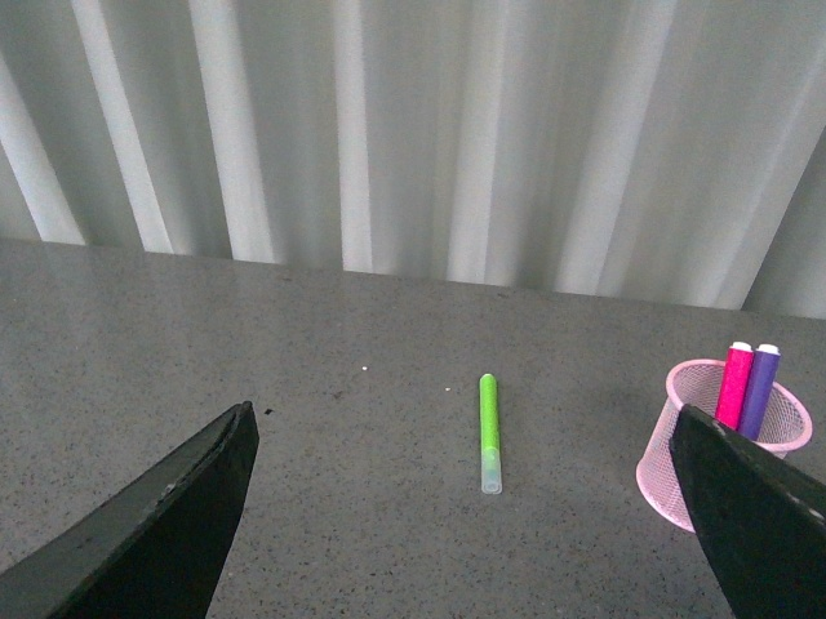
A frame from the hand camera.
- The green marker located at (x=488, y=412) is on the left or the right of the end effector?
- Confirmed: right.
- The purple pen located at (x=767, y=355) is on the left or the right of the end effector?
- Confirmed: right.
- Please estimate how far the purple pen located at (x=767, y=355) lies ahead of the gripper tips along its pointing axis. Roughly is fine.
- 21 cm.
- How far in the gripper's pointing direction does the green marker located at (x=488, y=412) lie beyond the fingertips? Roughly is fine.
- Close to 28 cm.
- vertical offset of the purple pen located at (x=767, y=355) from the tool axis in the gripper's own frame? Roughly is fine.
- The TCP, moving up or down in the end effector's frame to center on the purple pen located at (x=767, y=355), needs to go 13 cm down.
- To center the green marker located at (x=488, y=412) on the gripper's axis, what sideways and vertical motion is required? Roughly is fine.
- It's 6 cm right and 23 cm down in the gripper's frame.
